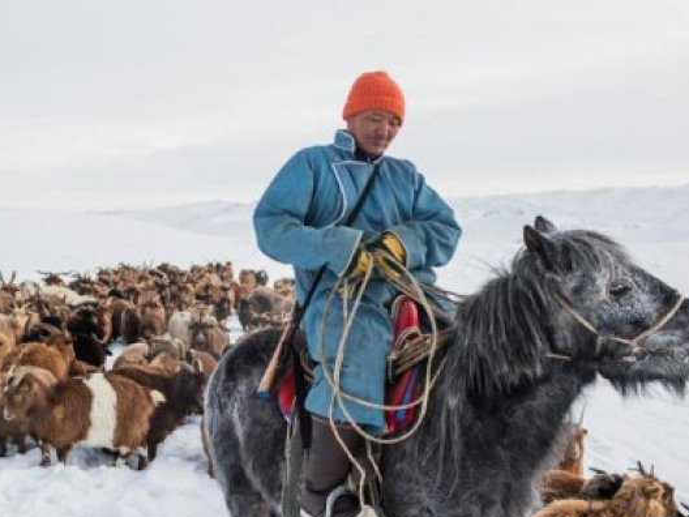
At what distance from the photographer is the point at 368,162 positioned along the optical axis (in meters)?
3.22

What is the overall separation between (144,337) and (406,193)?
42.1 feet

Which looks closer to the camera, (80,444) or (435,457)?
(435,457)

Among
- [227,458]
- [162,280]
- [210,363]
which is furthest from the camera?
[162,280]

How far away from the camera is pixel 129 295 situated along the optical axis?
19542 millimetres

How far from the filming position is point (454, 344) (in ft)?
9.33

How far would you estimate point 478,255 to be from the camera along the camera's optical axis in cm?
5027

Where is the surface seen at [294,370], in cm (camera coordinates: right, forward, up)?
(-24, 329, -53)

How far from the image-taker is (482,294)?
9.26 ft

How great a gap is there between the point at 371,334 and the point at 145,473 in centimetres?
570

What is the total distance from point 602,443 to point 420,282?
750 centimetres

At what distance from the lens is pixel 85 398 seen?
8.03 metres

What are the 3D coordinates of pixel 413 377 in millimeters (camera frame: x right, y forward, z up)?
(289, 2961, -505)

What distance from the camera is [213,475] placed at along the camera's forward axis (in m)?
7.60

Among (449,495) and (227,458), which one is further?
(227,458)

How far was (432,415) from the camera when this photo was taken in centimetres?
288

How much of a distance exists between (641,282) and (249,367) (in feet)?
6.62

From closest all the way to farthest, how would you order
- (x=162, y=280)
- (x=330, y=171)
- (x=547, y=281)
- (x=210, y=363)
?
(x=547, y=281) → (x=330, y=171) → (x=210, y=363) → (x=162, y=280)

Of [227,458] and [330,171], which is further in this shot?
[227,458]

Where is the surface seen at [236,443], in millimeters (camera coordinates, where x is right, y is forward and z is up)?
(-593, 3834, -1016)

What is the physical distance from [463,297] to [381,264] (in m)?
0.42

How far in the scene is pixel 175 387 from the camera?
9.01m

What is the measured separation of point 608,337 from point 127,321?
14594 millimetres
